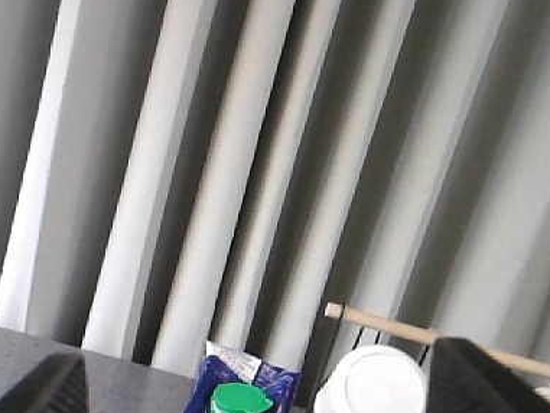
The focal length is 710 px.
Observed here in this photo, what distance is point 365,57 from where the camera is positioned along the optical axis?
752 mm

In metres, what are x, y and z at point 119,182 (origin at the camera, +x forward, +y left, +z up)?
(0.835, 0.184, 0.028)

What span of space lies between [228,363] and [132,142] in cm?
45.0

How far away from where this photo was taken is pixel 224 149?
77.6 cm

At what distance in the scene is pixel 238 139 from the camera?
77.0cm

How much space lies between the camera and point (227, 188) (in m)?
0.783

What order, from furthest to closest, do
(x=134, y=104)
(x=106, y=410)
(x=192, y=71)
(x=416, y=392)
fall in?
1. (x=134, y=104)
2. (x=192, y=71)
3. (x=106, y=410)
4. (x=416, y=392)

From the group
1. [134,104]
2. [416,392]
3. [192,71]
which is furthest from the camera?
[134,104]

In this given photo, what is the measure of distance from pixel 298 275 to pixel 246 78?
23.0cm

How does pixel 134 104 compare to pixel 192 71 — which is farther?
pixel 134 104

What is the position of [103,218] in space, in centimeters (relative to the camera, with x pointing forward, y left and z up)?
(83.5, 20.3, -1.5)

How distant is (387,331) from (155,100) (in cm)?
34.8

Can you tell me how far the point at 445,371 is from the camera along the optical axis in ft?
0.356

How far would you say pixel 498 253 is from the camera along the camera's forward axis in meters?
0.785

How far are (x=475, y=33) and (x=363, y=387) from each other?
0.379m

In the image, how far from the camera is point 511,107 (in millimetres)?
766

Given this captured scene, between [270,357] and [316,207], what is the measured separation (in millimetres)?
190

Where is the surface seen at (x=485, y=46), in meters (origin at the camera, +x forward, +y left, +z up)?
(0.738, -0.217, 0.164)

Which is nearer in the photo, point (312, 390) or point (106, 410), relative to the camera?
point (106, 410)

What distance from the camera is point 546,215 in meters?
0.766

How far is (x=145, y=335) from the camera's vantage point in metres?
0.857

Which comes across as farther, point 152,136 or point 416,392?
point 152,136

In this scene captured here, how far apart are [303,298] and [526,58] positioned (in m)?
0.354
